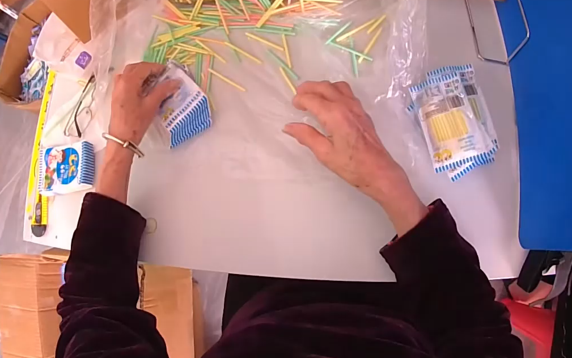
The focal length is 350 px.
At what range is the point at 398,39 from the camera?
37.5cm

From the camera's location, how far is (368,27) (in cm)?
42.4

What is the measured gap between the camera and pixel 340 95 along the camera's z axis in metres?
0.343

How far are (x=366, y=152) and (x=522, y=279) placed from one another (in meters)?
0.264

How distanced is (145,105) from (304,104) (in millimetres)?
193

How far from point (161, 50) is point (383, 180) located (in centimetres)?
36.5

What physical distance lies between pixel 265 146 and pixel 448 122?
222mm

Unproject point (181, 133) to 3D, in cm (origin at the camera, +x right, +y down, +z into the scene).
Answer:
(-13.4, -5.9, 43.2)

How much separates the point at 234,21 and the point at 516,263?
0.495m

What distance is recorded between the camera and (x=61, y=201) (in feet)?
1.545

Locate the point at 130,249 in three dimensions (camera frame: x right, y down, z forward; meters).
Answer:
(-0.187, 0.087, 0.389)

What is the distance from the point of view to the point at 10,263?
586mm

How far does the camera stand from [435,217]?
32.8 cm

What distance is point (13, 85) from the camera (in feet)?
3.018

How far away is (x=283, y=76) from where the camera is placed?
1.427 ft

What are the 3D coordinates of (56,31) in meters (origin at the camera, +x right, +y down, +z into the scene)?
(-0.342, -0.229, 0.413)

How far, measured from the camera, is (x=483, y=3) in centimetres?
40.9

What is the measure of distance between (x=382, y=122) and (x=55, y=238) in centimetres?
51.0
